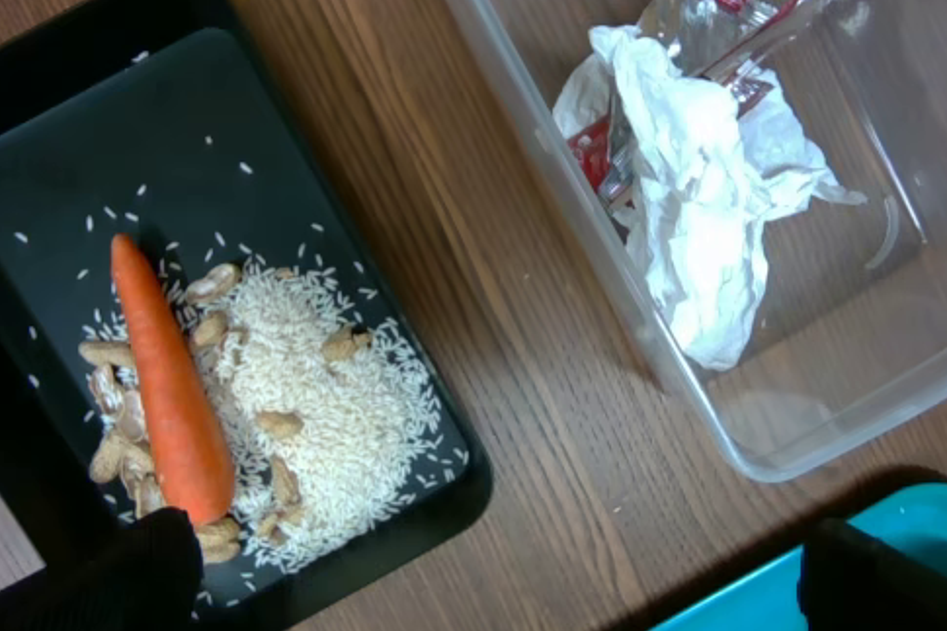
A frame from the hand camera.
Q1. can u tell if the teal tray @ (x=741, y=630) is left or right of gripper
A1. Right.

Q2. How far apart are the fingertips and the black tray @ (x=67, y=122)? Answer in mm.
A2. 308 millimeters.

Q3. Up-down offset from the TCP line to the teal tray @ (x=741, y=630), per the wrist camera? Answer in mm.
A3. Down: 219 millimeters.

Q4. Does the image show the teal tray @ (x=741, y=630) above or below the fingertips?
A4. Below.

